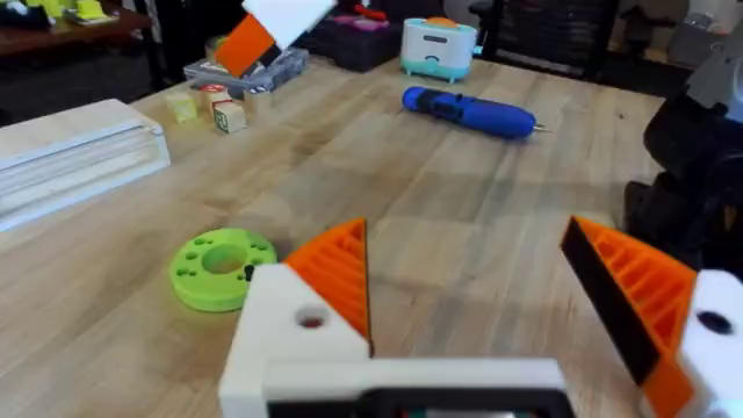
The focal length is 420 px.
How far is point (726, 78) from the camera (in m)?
0.330
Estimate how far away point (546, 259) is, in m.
0.425
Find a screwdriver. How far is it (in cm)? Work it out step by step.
Position in the image: (502, 120)
Endpoints: (471, 127), (479, 98)
Apparent size = √((479 − 471)² + (127 − 98)²) = 30 px
True size ≈ 4.3 cm
Depth = focal length × true size ÷ apparent size = 420 × 4.3 ÷ 30 = 60.2 cm
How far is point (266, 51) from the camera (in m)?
0.255
